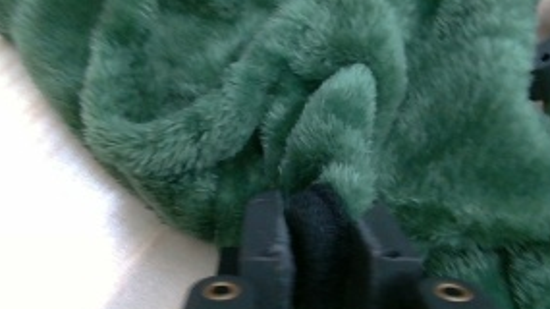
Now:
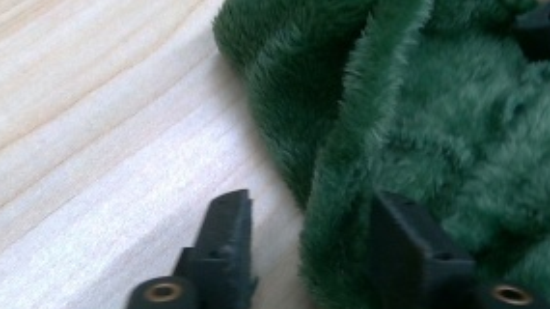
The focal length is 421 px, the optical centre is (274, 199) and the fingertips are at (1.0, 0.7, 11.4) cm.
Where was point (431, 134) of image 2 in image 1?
[183, 86]
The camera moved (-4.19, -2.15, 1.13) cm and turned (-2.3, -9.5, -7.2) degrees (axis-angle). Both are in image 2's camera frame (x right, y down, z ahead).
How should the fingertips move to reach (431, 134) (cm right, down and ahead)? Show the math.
In image 1: (183, 86)
Lens distortion: small
With the camera's turn undone = (183, 86) rotated by (2.3, 9.5, 7.2) degrees = (269, 64)
Shift in x = 269 - 431 = -162 px
Pixels from centre = 269 - 274 = -5 px
Depth = (focal length * move right - pixels from centre * move ahead) / shift = (421 * (-4.19) - (-5) * 1.13) / (-162) = (-1763.99 - (-5.65)) / (-162) = -1758.34 / (-162) = 10.9 cm
Right of the camera = (x - centre x) * depth / focal length = (431 - 274) * 10.9 / 421 = 4.1 cm
Down from the camera = (y - centre y) * depth / focal length = (134 - 199) * 10.9 / 421 = -1.7 cm
Offset = (right, down, depth) - fingertips = (4.1, -1.7, 10.9) - (1.0, 0.7, 11.4) = (3.1, -2.4, -0.5) cm
Between the fingers? no
